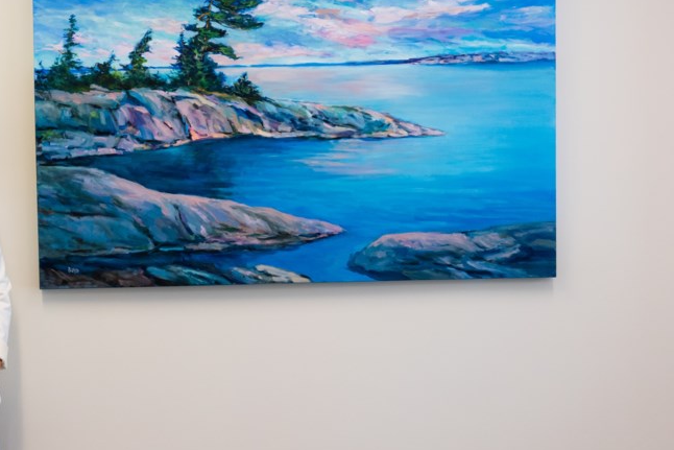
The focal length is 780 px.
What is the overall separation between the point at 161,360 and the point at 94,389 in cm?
20

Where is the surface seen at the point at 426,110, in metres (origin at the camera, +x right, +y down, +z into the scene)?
(0.24, -0.31, 2.16)

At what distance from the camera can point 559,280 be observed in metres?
2.27

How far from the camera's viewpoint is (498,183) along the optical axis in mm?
2181

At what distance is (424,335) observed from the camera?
2.22 metres

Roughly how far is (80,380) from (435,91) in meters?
1.25

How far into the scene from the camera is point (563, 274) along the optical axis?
2.27 metres

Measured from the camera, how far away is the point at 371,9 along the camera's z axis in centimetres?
213

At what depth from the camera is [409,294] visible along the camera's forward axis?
221 centimetres

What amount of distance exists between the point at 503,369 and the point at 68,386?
1214 mm

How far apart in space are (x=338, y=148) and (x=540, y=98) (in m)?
0.58

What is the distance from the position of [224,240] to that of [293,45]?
1.84 ft

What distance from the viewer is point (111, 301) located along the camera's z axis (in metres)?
2.10

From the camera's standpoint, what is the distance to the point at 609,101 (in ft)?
7.41

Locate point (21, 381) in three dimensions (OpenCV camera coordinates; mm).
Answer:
(-859, 427, 2075)

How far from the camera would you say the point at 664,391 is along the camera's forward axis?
7.62 ft

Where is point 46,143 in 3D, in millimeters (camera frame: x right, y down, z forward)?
(-765, -215, 2008)

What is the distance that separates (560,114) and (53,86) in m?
1.39
